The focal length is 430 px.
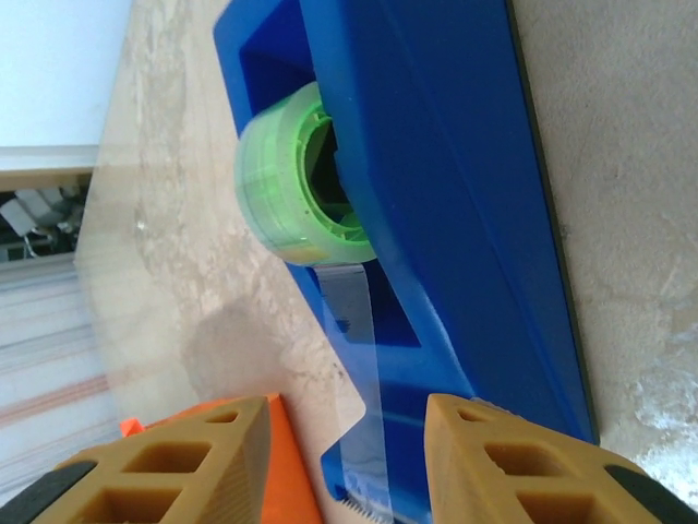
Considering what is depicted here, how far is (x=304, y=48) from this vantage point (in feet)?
0.369

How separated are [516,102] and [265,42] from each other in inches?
2.69

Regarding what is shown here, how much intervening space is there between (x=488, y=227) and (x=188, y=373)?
1.277 ft

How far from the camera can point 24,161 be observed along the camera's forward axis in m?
0.594

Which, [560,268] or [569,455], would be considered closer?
[569,455]

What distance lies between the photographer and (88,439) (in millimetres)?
794

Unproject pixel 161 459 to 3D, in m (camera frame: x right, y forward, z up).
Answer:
(-0.031, 0.072, -0.034)

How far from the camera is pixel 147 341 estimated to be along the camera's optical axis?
1.690 feet

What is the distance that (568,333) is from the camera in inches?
4.73

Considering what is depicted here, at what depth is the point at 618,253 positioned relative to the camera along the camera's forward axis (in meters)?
0.116

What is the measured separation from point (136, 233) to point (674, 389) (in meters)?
0.478

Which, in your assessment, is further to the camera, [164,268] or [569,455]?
[164,268]

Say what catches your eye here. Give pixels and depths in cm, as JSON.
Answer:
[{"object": "blue tape dispenser", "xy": [458, 197], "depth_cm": 9.9}]

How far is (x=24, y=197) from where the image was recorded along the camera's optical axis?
8.292 ft

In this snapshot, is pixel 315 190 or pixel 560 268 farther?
pixel 560 268

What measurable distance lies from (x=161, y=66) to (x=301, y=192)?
30.3cm

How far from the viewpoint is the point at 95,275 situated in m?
0.693

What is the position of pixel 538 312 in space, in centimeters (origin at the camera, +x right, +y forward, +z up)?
(5.0, 11.2, -1.4)
